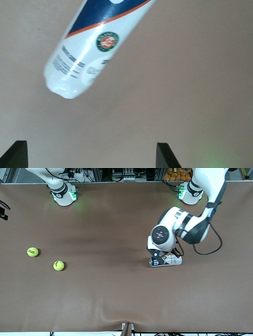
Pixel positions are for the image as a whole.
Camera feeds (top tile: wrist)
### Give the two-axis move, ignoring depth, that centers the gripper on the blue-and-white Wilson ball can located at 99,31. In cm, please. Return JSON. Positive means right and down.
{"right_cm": 0.2, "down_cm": -10.2}

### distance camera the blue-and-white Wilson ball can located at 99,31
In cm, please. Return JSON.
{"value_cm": 25.6}

